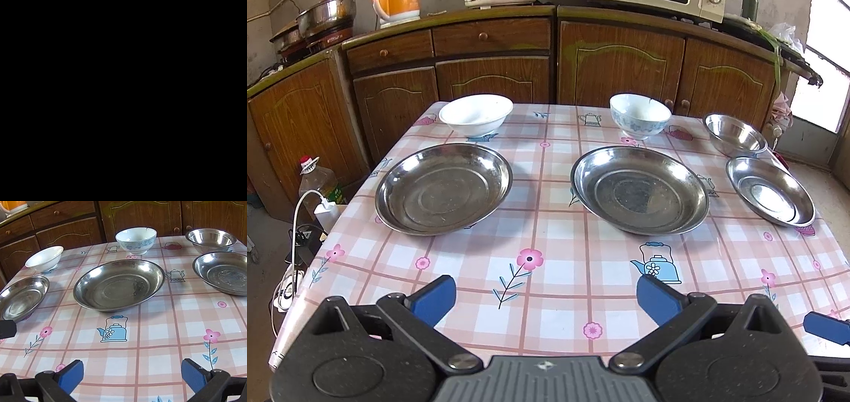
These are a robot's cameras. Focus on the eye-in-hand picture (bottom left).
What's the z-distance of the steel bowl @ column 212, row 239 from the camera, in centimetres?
55.1 centimetres
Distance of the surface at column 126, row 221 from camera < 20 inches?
no
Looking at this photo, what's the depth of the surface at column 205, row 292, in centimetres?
37.6 centimetres
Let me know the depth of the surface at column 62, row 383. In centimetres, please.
9.3 centimetres
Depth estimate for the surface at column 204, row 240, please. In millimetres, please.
561 millimetres
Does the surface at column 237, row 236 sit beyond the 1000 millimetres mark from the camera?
no
